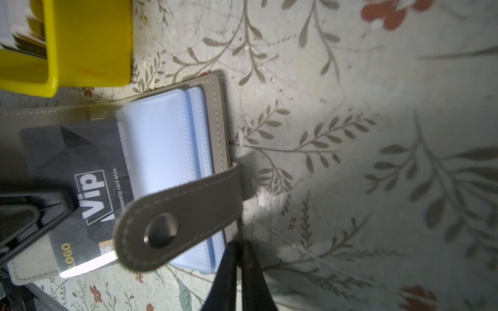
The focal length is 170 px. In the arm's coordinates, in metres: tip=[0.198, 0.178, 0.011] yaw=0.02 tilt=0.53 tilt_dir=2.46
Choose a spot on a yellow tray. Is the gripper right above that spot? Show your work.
Yellow tray: pixel (89, 28)
Going straight down, the gripper lands at: (241, 247)
Offset right in the picture ~ -0.063 m
Offset up in the picture ~ 0.106 m
Picture right, in the arm's axes = (cos(yaw), sin(yaw)) = (cos(0.02), sin(0.02)) = (1.000, 0.020)
Picture up, in the arm's axes = (-sin(yaw), cos(yaw)) = (-0.020, 1.000)
Move = offset right * picture right + offset up * picture up = -0.063 * (1.000, 0.020) + 0.106 * (-0.020, 1.000) = (-0.065, 0.105) m
Target = tip + move = (0.198, 0.178) + (-0.065, 0.105) = (0.133, 0.283) m
Length of the move = sqrt((-0.065)**2 + 0.105**2) = 0.123 m
Lined up (within 0.02 m)? 0.123 >= 0.02, so no
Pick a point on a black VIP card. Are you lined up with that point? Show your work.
Black VIP card: pixel (73, 154)
Going straight down, the gripper lands at: (241, 247)
Offset right in the picture ~ -0.094 m
Offset up in the picture ~ 0.048 m
Picture right, in the arm's axes = (cos(yaw), sin(yaw)) = (cos(0.02), sin(0.02)) = (1.000, 0.020)
Picture up, in the arm's axes = (-sin(yaw), cos(yaw)) = (-0.020, 1.000)
Move = offset right * picture right + offset up * picture up = -0.094 * (1.000, 0.020) + 0.048 * (-0.020, 1.000) = (-0.095, 0.046) m
Target = tip + move = (0.198, 0.178) + (-0.095, 0.046) = (0.103, 0.224) m
Length of the move = sqrt((-0.095)**2 + 0.046**2) = 0.106 m
Lined up (within 0.02 m)? 0.106 >= 0.02, so no
